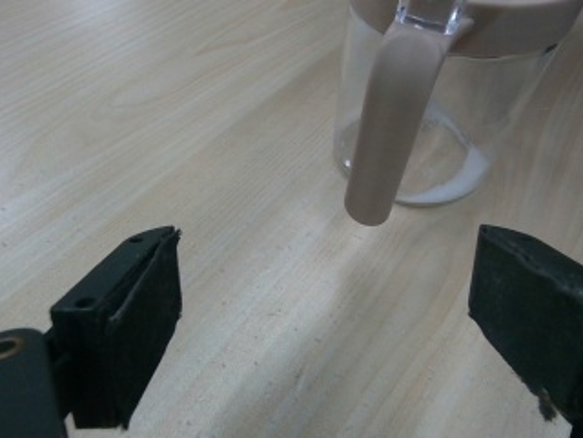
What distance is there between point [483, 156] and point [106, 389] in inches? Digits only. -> 6.6
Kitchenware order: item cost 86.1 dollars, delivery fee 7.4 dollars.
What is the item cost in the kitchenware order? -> The item cost is 86.1 dollars.
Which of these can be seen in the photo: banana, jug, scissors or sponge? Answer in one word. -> Jug
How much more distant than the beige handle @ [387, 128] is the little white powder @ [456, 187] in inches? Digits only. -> 2.4
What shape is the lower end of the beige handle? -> Rounded
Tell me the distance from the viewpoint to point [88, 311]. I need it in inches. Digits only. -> 2.5
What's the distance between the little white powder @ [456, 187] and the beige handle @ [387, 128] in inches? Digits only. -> 3.0
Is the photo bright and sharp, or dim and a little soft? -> The photo is rather dim and a little soft.
